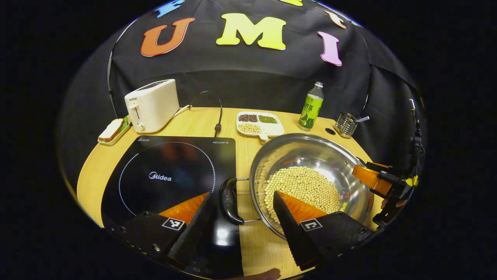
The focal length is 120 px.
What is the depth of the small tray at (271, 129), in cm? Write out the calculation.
Real span ~ 16.2 cm
Edges: (236, 124), (283, 127)
Span in the image = sqrt((283 - 236)**2 + (127 - 124)**2) = 47 px
Depth = focal length * real span / span in the image = 120 * 16.2 / 47 = 41.4 cm
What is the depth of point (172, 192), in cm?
15.4
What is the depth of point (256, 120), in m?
0.434
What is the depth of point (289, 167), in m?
0.256
